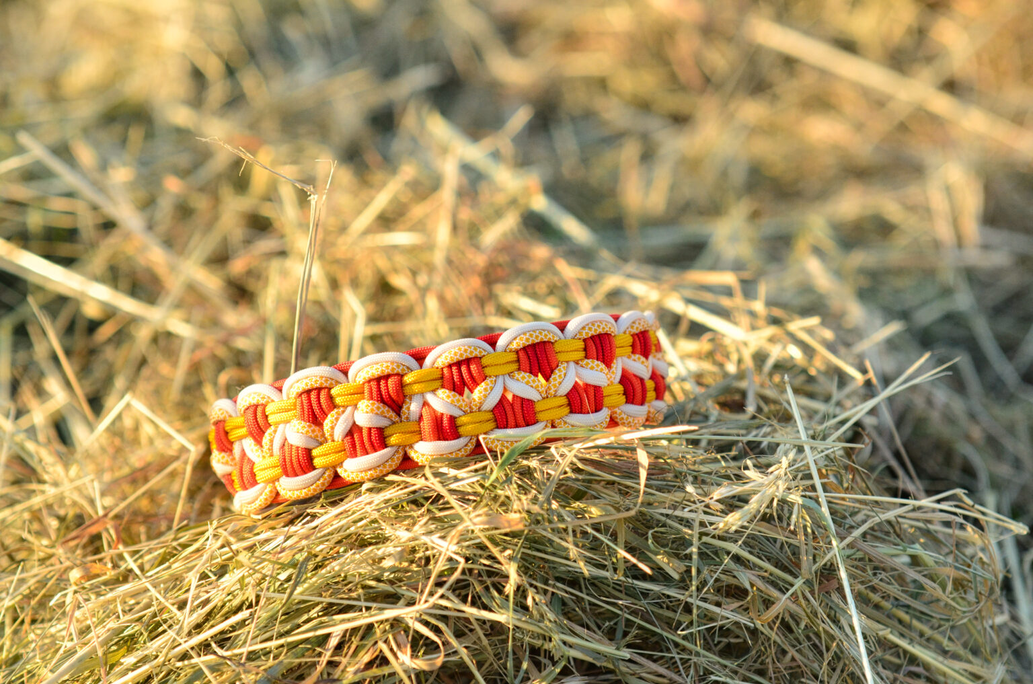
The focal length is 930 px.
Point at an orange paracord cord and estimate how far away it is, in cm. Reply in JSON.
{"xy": [435, 404], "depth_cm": 26.0}
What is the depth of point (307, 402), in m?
0.26
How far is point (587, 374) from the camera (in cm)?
27.1
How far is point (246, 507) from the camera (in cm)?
26.9
